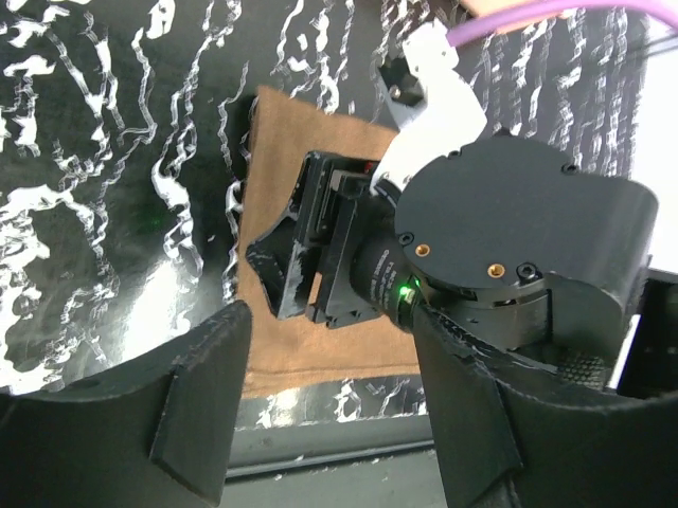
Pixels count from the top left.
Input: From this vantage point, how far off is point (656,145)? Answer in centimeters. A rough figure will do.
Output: 77 cm
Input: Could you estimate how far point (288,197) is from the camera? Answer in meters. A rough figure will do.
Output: 0.34 m
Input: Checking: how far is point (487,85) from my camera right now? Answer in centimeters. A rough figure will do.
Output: 49 cm
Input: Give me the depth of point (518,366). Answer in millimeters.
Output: 89 mm
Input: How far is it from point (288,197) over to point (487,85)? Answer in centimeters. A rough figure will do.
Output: 31 cm
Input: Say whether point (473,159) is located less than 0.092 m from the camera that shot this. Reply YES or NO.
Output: NO
